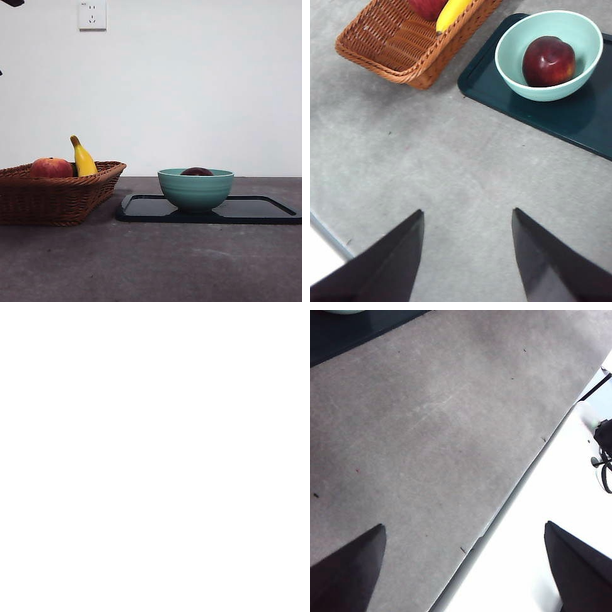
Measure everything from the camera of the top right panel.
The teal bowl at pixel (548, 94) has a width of 4.7in.
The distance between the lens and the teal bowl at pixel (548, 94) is 12.4in.
